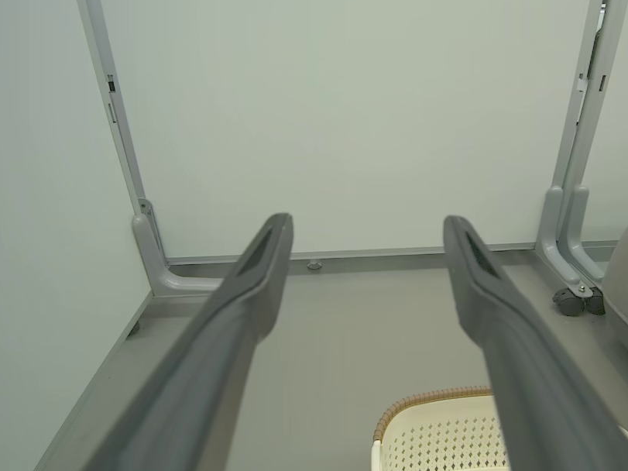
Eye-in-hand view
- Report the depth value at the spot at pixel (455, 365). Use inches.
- About 28.0 inches.
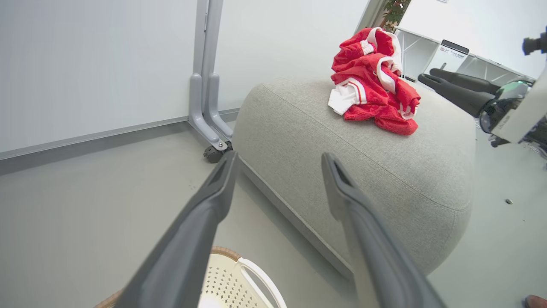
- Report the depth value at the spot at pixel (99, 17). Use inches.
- About 17.0 inches.
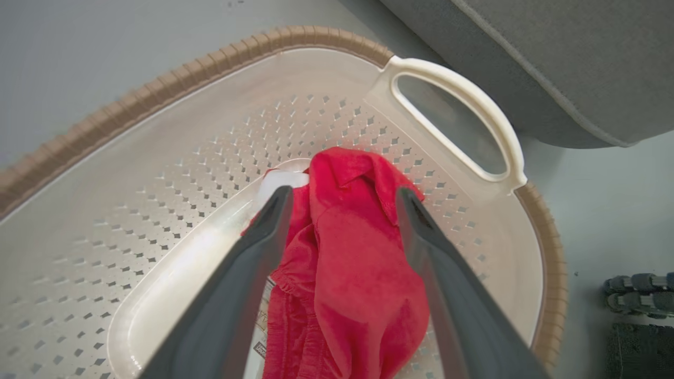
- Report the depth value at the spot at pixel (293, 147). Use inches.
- About 8.9 inches.
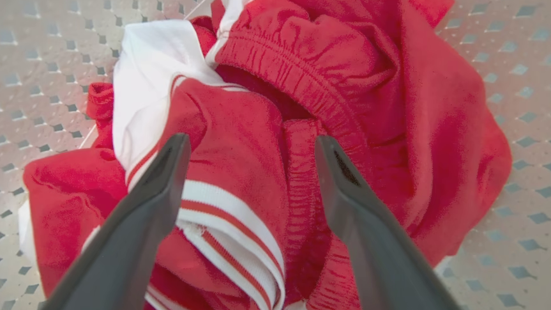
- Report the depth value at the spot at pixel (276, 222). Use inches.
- About 5.6 inches.
